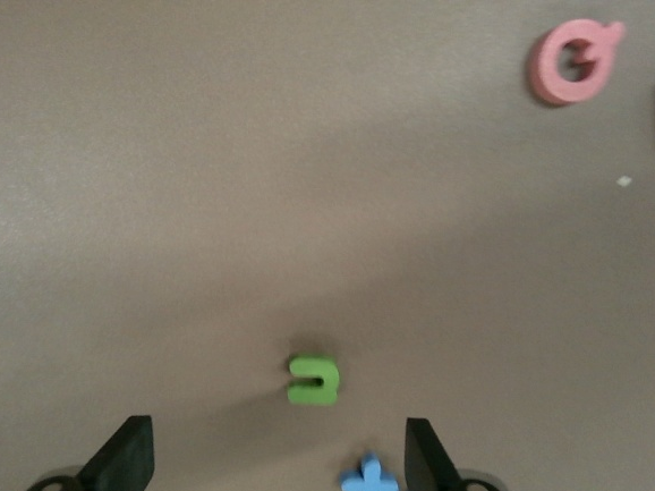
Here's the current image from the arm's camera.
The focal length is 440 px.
L/R of the small green letter at pixel (315, 382) w.r.t. gripper: Right.
the small green letter at pixel (315, 382) depth (from camera): 219 mm.
